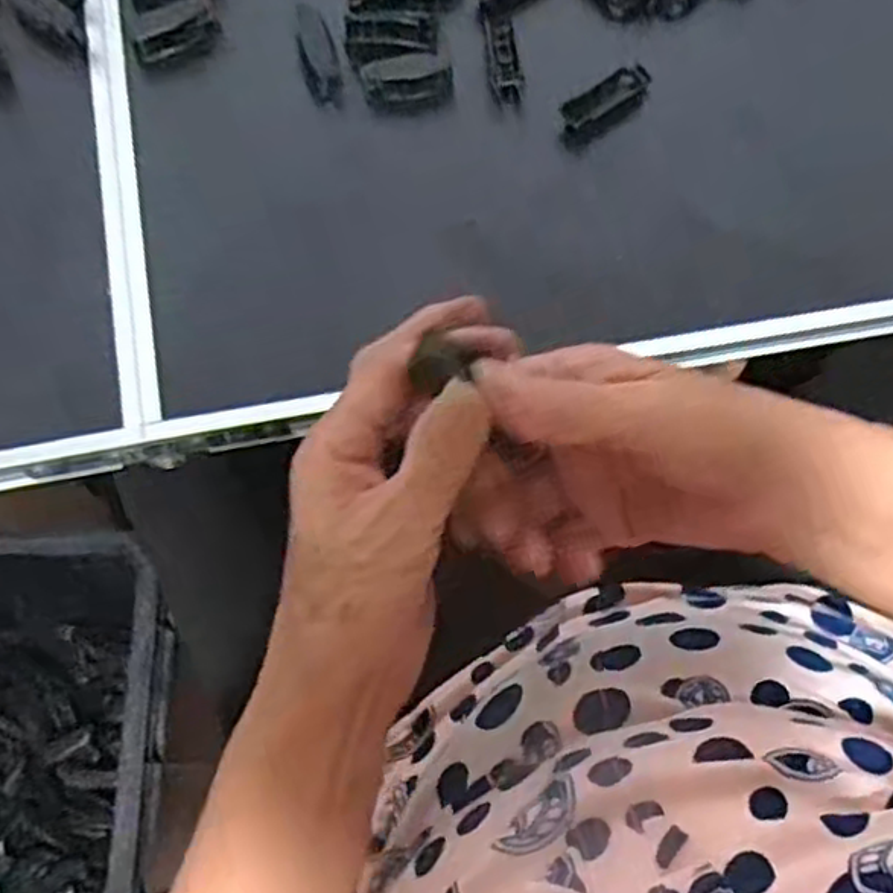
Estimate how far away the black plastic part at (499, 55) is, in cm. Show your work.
Endpoints: (499, 15), (508, 107)
Physical size: about 5.1 cm
Size in the image = sqrt((508 - 499)^2 + (107 - 15)^2) = 92 px
Focal length: about 950 px
Distance = focal length * physical size / size in the image = 950 * 5.1 / 92 = 52.7 cm
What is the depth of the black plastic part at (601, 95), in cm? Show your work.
Endpoints: (563, 129), (649, 74)
Physical size: about 5.6 cm
Size in the image = sqrt((649 - 563)^2 + (129 - 74)^2) = 102 px
Distance = focal length * physical size / size in the image = 950 * 5.6 / 102 = 52.2 cm
